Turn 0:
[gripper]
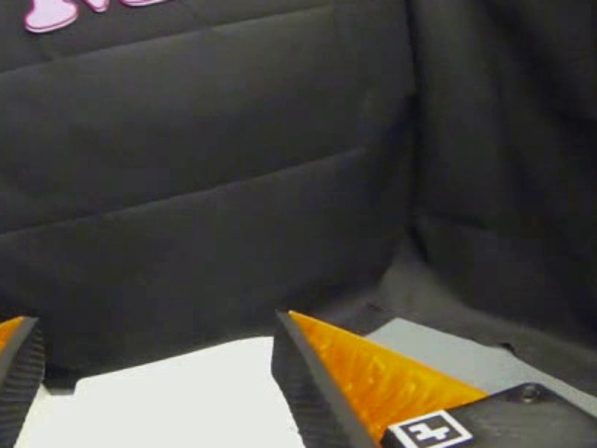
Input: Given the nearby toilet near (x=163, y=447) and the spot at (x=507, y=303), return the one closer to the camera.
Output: the nearby toilet near (x=163, y=447)
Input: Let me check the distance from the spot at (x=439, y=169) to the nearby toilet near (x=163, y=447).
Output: 84.9 centimetres
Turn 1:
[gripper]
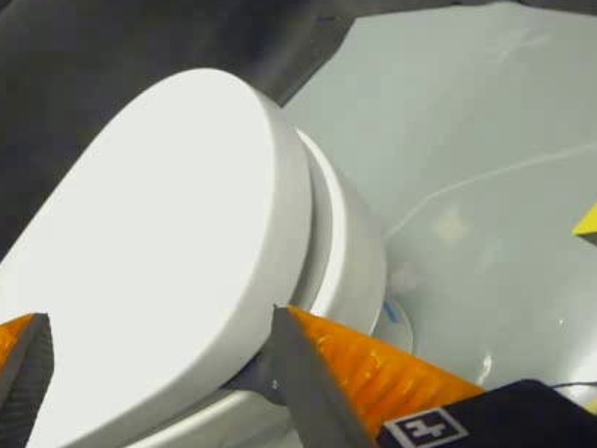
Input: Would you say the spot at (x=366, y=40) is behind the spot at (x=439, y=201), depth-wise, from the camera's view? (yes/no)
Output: yes
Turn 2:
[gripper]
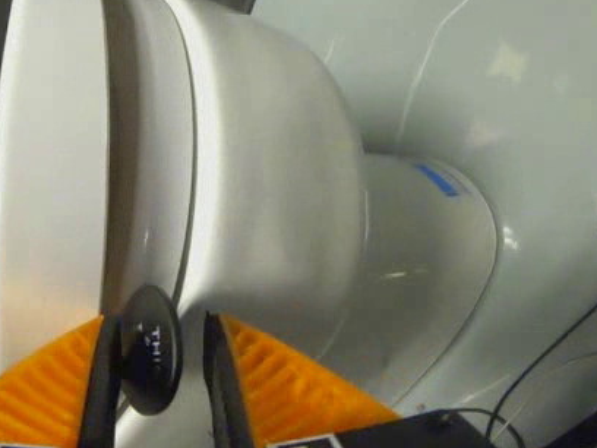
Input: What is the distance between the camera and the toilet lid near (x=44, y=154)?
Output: 11.4 centimetres
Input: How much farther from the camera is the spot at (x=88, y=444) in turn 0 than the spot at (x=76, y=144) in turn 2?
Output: 37.0 centimetres
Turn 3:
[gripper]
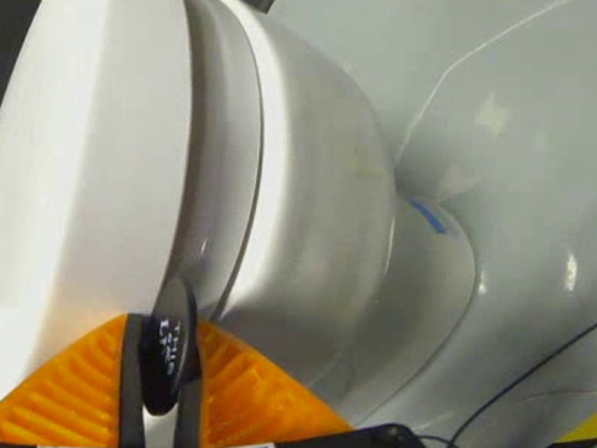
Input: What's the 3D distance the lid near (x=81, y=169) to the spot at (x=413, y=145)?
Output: 35.4 centimetres
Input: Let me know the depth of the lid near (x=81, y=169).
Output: 11.3 centimetres
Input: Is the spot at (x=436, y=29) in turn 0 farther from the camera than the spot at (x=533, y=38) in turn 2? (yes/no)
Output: yes
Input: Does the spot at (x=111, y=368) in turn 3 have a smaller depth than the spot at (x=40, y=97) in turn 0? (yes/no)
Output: yes
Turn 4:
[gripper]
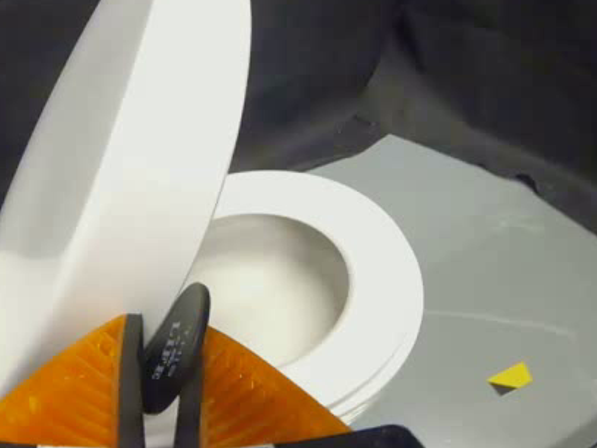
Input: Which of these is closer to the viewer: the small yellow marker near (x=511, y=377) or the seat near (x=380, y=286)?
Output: the seat
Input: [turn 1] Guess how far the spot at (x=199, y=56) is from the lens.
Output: 76.2 centimetres
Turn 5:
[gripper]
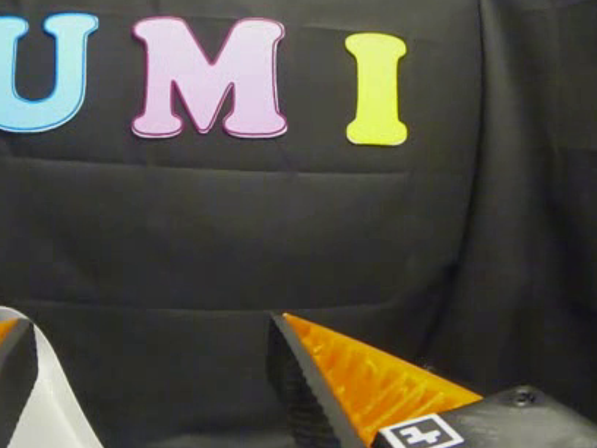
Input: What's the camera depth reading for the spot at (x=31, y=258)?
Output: 86.5 centimetres
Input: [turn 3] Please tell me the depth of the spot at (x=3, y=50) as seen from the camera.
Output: 54.7 centimetres
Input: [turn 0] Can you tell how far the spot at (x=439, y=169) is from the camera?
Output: 106.0 centimetres
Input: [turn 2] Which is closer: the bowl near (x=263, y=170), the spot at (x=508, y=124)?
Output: the bowl near (x=263, y=170)
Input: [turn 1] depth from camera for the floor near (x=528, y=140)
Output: 50.4 centimetres
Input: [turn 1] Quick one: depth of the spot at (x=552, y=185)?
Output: 46.4 centimetres
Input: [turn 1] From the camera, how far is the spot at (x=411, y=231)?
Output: 54.7 centimetres
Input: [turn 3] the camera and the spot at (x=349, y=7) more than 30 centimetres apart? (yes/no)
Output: yes
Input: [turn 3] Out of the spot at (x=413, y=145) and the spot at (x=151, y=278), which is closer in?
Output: the spot at (x=151, y=278)
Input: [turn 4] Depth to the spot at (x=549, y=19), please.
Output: 66.2 centimetres
